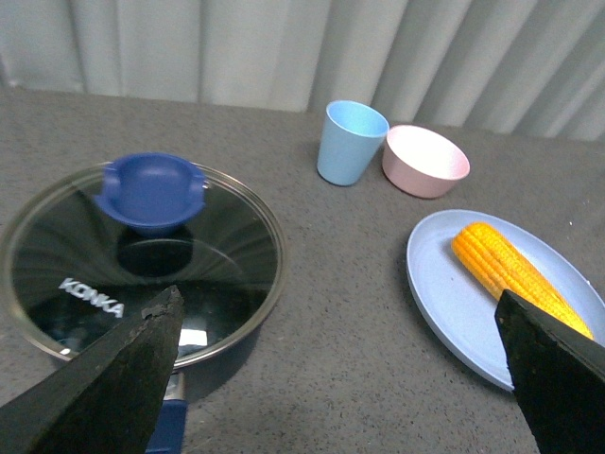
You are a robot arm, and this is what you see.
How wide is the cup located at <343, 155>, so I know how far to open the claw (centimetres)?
Probably around 6.7 cm.
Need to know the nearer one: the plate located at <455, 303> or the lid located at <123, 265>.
The lid is closer to the camera.
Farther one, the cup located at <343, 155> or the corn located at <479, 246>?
That would be the cup.
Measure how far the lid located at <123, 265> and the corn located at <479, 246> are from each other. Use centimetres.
It comes to 32.6 cm.
